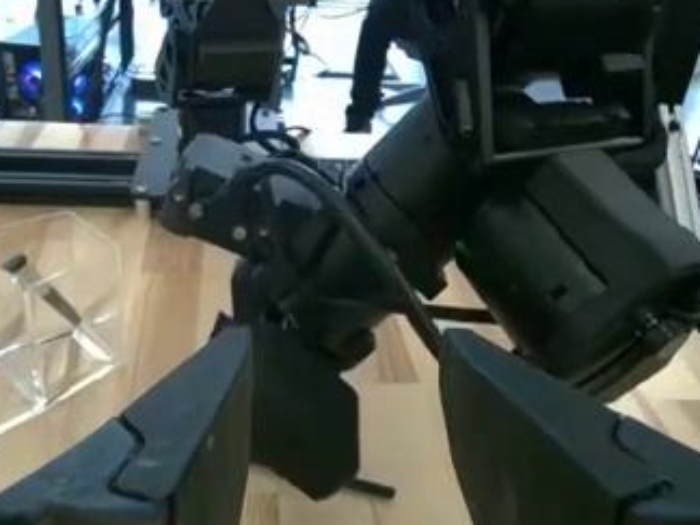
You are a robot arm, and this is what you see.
The spot at pixel (128,61) — depth? Use centimetres. Number only. Answer: 263.3
Which is farther away in this picture, the spot at pixel (182,335) or the spot at pixel (247,426)? Answer: spot at pixel (182,335)
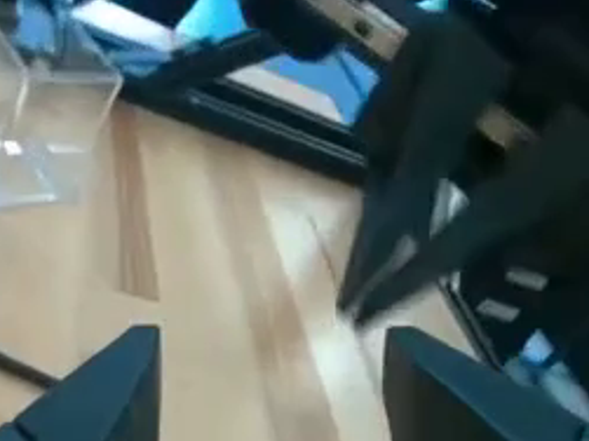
The spot at pixel (71,256) — depth? Use centimetres. Number only. Answer: 38.0
Which is farther away in this picture, the spot at pixel (327,163) or the spot at pixel (395,383)? Answer: spot at pixel (327,163)
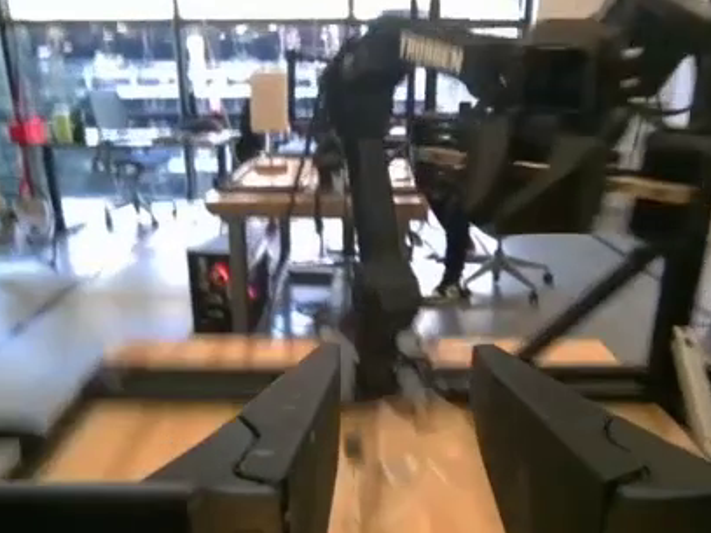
The spot at pixel (626,313) — depth? Use centimetres. Number only. Answer: 291.4
Which is farther away in this picture, the spot at pixel (35,338) or the spot at pixel (521,100)? Answer: spot at pixel (35,338)
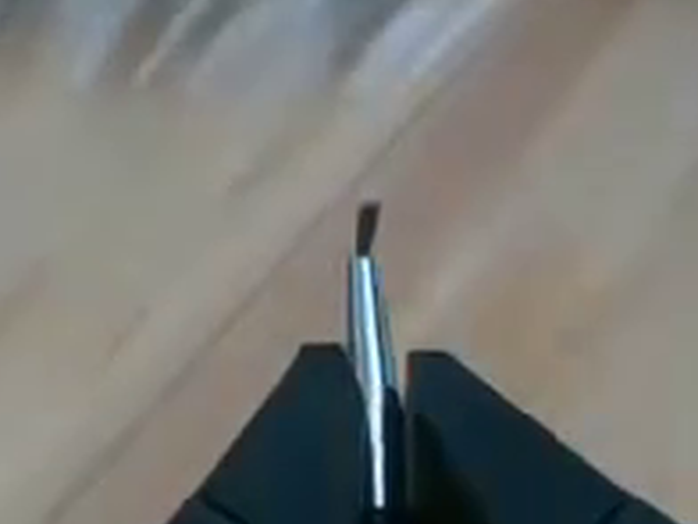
The spot at pixel (222,40) — depth? Use centimetres. Number only. Answer: 34.4
Which is farther away in this picture, the spot at pixel (560,347) or the spot at pixel (439,58)? Answer: spot at pixel (439,58)
